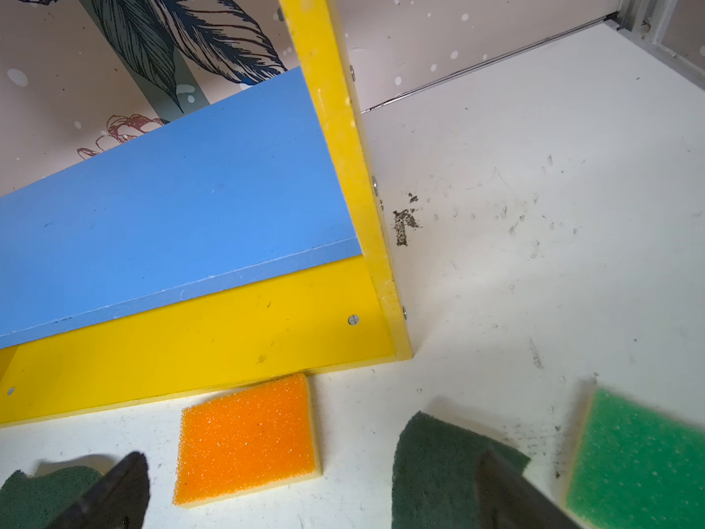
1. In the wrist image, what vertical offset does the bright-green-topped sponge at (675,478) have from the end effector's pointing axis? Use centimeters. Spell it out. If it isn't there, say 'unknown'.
down seven centimetres
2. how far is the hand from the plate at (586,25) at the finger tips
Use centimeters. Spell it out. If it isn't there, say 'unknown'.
unknown
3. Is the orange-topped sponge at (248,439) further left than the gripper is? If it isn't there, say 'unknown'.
yep
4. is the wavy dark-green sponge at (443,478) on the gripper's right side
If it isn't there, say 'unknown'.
yep
